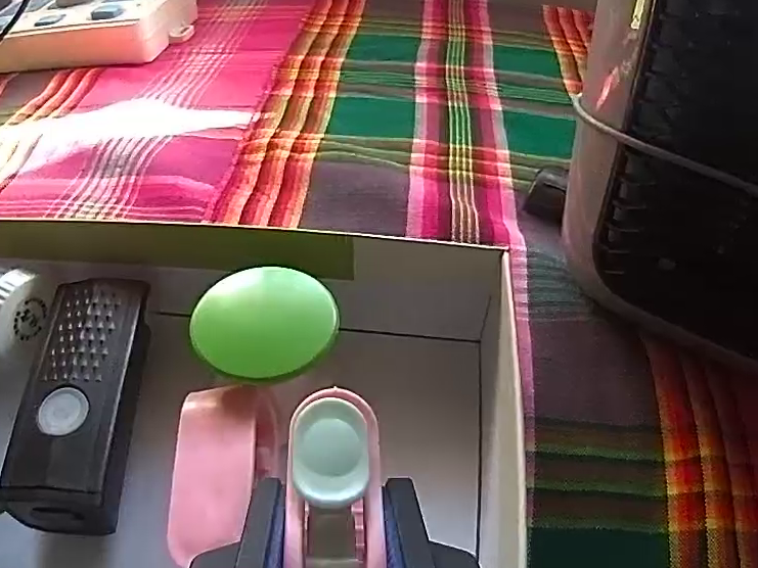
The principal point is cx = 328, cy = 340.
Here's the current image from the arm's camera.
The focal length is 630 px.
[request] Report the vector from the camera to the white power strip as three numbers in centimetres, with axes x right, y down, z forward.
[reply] (-16.5, -17.3, 29.8)
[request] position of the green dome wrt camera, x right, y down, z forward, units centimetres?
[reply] (-1.3, -0.4, 13.6)
